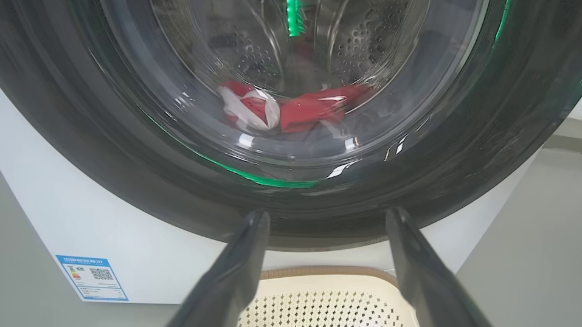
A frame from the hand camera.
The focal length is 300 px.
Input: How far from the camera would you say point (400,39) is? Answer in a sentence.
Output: The range from the camera to point (400,39) is 0.315 m.
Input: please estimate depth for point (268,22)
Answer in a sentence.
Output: Relative to the camera, point (268,22) sits at a depth of 0.339 m.
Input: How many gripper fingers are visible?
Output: Two fingers.
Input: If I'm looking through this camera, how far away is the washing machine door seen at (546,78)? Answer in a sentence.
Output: Relative to the camera, the washing machine door seen at (546,78) sits at a depth of 0.231 m.
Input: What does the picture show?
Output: A gripper is in front of a front-loading washing machine with some fabric in its drum, and a cream perforated basket sits below.
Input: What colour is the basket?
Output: The basket is cream.
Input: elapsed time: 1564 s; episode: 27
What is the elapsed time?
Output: 1564 s
